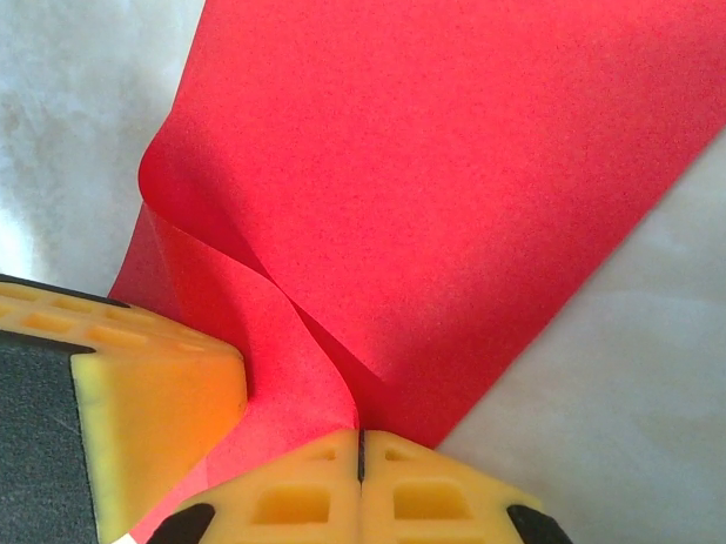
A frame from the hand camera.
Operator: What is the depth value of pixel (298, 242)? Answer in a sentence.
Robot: Pixel (298, 242) has a depth from the camera of 0.10 m.
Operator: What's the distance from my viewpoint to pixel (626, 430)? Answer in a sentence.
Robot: From the viewpoint of this photo, pixel (626, 430) is 0.07 m away.
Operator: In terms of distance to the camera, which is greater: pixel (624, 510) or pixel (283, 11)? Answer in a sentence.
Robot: Seen from the camera, of pixel (624, 510) and pixel (283, 11) the further one is pixel (283, 11).
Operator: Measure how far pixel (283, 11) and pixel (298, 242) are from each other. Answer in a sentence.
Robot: The segment joining pixel (283, 11) and pixel (298, 242) has a length of 0.05 m.
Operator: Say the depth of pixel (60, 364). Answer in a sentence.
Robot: Along the camera's viewing axis, pixel (60, 364) is 0.07 m out.
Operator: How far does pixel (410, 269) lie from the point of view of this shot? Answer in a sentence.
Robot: Along the camera's viewing axis, pixel (410, 269) is 0.08 m out.
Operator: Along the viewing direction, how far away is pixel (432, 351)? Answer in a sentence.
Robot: The range from the camera to pixel (432, 351) is 0.08 m.
